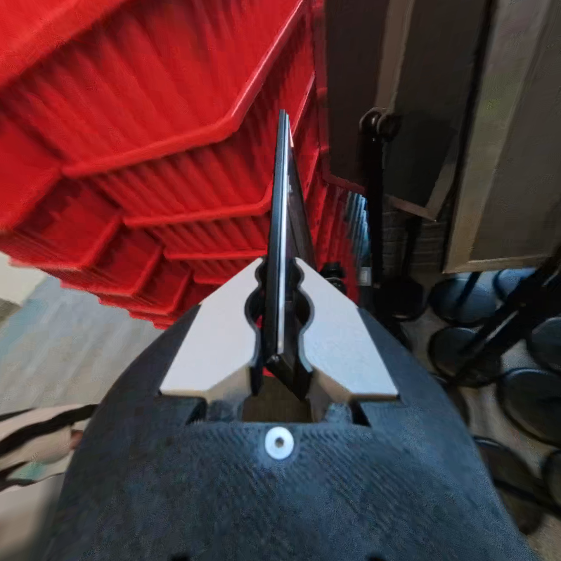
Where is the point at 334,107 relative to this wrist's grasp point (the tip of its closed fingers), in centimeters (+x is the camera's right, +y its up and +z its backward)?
(8.6, 26.1, -22.3)

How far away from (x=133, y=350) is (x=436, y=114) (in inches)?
76.51

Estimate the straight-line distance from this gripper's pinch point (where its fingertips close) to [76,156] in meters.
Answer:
0.325

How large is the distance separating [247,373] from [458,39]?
36.1cm

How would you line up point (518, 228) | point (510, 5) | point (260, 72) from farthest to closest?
point (260, 72)
point (518, 228)
point (510, 5)

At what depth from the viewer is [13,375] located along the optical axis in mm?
1974

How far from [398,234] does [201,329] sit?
107.7 cm

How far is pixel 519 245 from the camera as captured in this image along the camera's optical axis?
244 mm

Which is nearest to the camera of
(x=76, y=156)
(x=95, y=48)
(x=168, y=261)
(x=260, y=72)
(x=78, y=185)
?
(x=95, y=48)

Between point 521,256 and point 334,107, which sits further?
point 334,107

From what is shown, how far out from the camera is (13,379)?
76.81 inches

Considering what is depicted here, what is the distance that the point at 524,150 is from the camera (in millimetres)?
175

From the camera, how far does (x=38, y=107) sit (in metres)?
0.245

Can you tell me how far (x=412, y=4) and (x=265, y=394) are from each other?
1.284 m

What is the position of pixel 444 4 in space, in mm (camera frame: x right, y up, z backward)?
(155, 260, -222)

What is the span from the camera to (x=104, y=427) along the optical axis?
56 mm

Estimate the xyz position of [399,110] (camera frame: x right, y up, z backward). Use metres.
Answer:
(0.159, 0.227, -0.314)

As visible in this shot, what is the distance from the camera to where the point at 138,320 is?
1.779m

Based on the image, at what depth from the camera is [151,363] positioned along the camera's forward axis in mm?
71

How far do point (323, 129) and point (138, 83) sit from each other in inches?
12.37

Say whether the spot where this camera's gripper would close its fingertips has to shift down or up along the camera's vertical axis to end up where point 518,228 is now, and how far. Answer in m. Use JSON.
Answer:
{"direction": "up", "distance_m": 0.036}

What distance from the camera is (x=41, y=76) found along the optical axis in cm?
21.4

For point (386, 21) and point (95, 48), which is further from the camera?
point (386, 21)

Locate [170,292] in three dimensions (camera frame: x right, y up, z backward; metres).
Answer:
(-0.240, -0.027, -0.516)

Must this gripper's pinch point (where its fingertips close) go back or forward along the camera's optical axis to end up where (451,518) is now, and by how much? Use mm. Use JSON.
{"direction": "back", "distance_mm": 112}

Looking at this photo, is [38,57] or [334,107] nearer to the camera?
[38,57]

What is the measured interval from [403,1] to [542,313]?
0.379 metres
